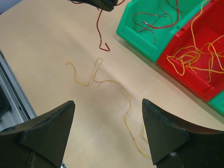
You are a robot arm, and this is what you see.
For alignment with the red bin @ (209,95), the direction of travel is right.
The green bin @ (140,39) lies roughly 20 centimetres from the fingertips.
Only counting the approach direction, the red bin @ (209,95) is forward of the fingertip plane by 6 centimetres.
